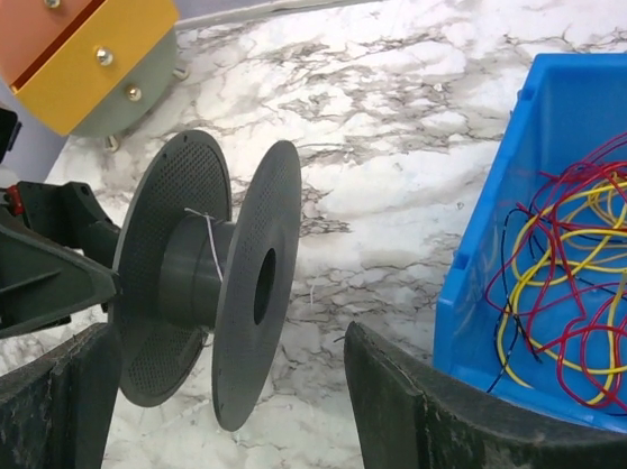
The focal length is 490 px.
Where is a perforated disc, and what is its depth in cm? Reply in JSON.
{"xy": [263, 251], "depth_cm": 30.9}
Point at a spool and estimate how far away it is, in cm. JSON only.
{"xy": [187, 300], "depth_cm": 30.0}
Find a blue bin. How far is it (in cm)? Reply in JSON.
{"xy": [590, 95], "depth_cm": 34.1}
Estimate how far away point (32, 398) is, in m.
0.090
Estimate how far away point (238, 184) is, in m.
0.591
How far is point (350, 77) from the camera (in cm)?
57.9
